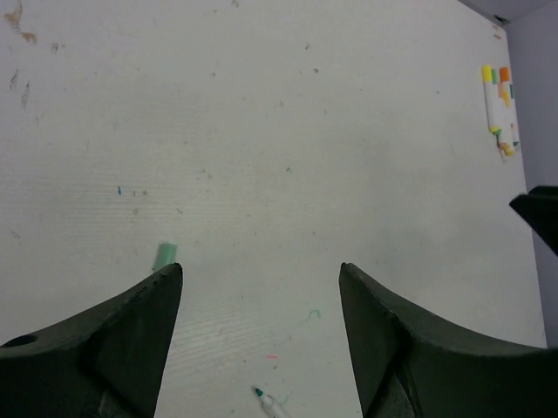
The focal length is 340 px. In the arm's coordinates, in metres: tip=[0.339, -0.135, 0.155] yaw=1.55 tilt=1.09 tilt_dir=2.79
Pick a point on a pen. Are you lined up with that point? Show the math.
Pen: pixel (268, 405)
Where the gripper would land, going straight down: (173, 264)
Offset right in the picture ~ 0.089 m
Offset up in the picture ~ -0.124 m
Picture right, in the arm's axes = (cos(yaw), sin(yaw)) = (cos(1.55), sin(1.55)) = (0.021, 1.000)
Picture up, in the arm's axes = (-sin(yaw), cos(yaw)) = (-1.000, 0.021)
Move = offset right * picture right + offset up * picture up = 0.089 * (0.021, 1.000) + (-0.124) * (-1.000, 0.021) = (0.126, 0.086) m
Goal = tip + move = (0.339, -0.135) + (0.126, 0.086) = (0.465, -0.049) m
Length of the move = sqrt(0.126**2 + 0.086**2) = 0.153 m
Lined up (within 0.02 m)? 0.153 >= 0.02, so no
